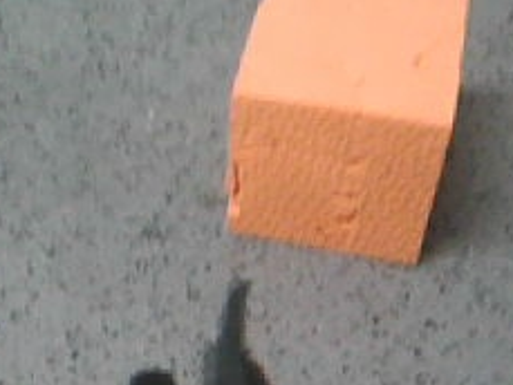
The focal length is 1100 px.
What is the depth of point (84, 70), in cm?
39.0
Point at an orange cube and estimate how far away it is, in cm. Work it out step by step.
Position in the image: (348, 81)
Edges: (236, 86), (452, 127)
Span in the image = √((452 - 236)² + (127 - 86)²) = 220 px
Actual span ≈ 5.7 cm
Depth = focal length · actual span / span in the image = 1100 · 5.7 / 220 = 28.5 cm
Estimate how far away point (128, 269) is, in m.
0.329
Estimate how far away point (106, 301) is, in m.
0.322
